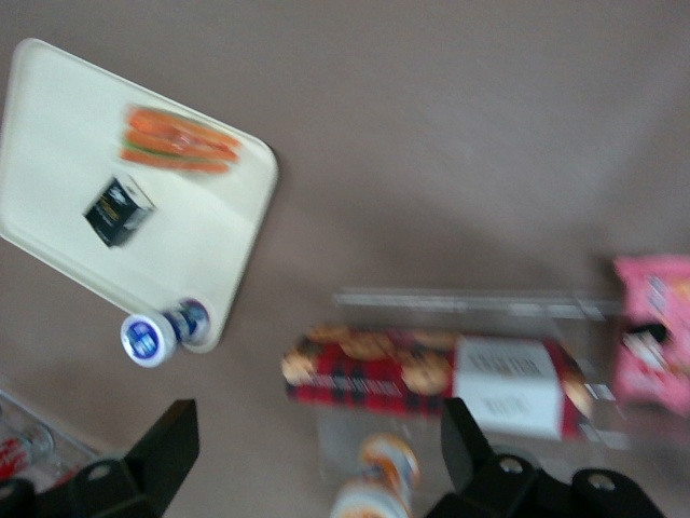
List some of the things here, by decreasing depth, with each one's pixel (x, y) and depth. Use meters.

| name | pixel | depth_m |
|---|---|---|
| clear plastic bin | [68, 455] | 0.610 |
| white plastic tray | [61, 127] | 0.521 |
| small black box | [122, 206] | 0.482 |
| carrot pack | [153, 137] | 0.466 |
| clear plastic bin | [640, 442] | 0.389 |
| orange white bottle | [389, 471] | 0.322 |
| pink snack bag | [653, 355] | 0.314 |
| red cookie box | [527, 386] | 0.303 |

